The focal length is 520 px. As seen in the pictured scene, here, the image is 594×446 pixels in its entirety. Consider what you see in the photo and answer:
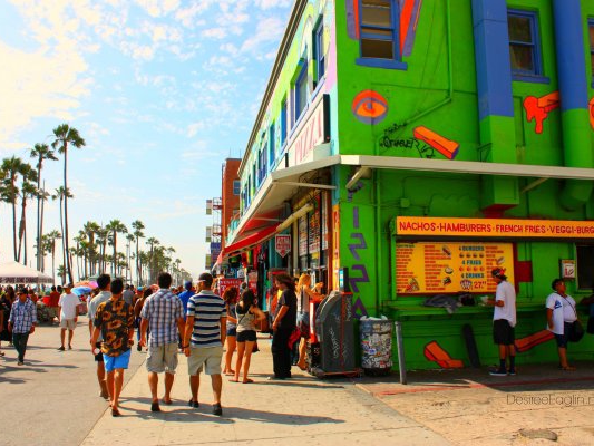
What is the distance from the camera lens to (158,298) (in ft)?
23.2

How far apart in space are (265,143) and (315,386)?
13084 millimetres

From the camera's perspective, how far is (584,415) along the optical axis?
254 inches

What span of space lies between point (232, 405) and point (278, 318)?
6.41 ft

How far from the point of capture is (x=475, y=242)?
1032 cm

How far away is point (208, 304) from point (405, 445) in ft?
10.1

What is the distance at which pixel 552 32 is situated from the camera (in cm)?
1132

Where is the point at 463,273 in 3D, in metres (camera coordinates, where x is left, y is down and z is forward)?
(-3.25, 0.99, 10.20)

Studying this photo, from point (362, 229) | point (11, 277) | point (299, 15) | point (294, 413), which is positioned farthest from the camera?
point (11, 277)

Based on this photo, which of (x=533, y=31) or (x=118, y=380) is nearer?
(x=118, y=380)

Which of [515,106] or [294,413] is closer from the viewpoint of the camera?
[294,413]

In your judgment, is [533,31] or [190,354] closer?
[190,354]

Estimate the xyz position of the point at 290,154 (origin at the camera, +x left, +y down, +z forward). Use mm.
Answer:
(187, -1905, 14366)

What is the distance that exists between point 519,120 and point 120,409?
30.3ft

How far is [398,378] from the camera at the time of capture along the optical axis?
888cm

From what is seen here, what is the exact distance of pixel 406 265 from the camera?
32.5 feet

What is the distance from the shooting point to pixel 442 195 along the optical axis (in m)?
10.4

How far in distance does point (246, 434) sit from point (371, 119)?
6.43 metres

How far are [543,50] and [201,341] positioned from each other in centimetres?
947

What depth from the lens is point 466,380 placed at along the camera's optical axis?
339 inches

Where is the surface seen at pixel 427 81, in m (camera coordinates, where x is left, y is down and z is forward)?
(-2.62, -2.84, 10.45)

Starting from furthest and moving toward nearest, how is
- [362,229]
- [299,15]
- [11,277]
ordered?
1. [11,277]
2. [299,15]
3. [362,229]

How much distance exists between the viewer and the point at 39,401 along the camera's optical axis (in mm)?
7595
